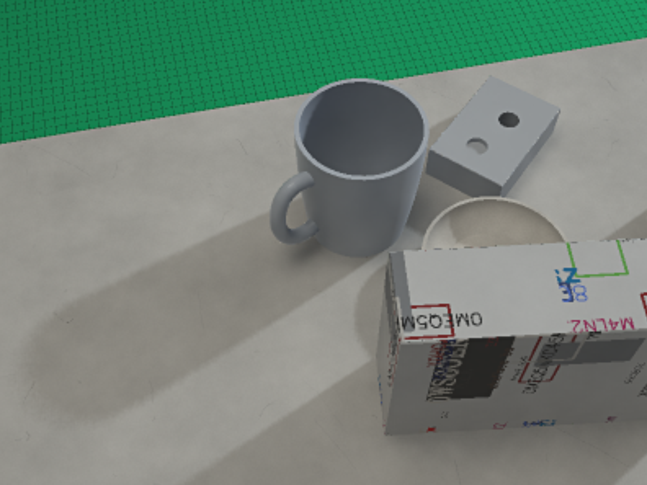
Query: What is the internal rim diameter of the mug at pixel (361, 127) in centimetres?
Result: 7
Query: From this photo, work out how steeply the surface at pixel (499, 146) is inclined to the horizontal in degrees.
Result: 0
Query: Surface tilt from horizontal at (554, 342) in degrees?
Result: 88
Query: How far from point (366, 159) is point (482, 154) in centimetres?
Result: 8
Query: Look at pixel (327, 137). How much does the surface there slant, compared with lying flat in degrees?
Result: 86
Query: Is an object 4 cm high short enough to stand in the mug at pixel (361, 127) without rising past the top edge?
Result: yes
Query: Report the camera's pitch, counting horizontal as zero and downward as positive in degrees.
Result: 55
